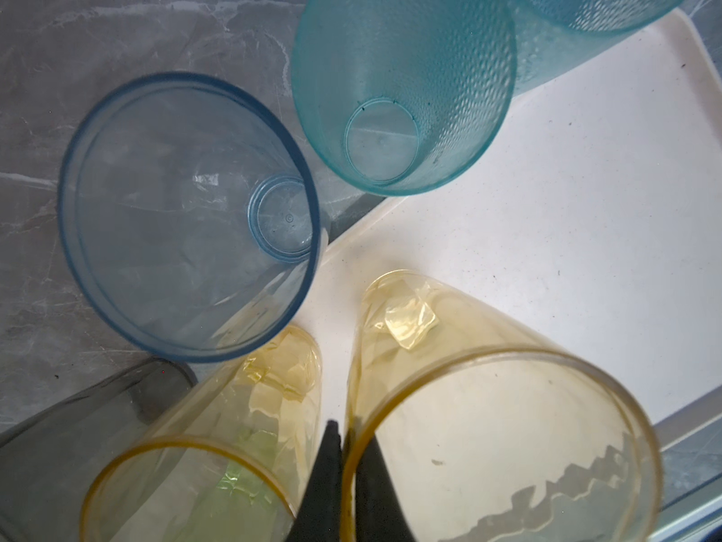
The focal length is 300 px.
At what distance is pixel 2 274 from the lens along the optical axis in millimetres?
239

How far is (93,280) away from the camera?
97 mm

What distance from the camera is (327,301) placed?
0.236m

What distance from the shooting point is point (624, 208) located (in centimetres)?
22.3

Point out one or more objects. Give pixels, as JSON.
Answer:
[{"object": "smoky grey glass", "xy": [44, 446]}, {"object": "yellow glass", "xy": [489, 422]}]

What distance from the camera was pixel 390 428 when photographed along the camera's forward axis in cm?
13.5

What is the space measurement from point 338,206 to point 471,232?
0.100 meters

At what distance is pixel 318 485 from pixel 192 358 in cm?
5.7

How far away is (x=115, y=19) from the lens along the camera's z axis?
0.676ft

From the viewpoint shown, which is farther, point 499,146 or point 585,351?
point 585,351

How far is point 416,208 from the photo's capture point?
0.733 feet

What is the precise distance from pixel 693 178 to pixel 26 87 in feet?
1.592

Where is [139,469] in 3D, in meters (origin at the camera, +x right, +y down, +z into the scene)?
(-0.084, 0.070, 0.113)

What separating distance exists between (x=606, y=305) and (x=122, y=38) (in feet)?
1.311

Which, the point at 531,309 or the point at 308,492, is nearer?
the point at 308,492

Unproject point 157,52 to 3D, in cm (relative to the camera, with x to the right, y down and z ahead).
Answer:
(-14.6, -14.7, 21.0)

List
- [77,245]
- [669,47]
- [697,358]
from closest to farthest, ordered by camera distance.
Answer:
[77,245] → [669,47] → [697,358]

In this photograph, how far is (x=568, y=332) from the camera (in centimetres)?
24.0
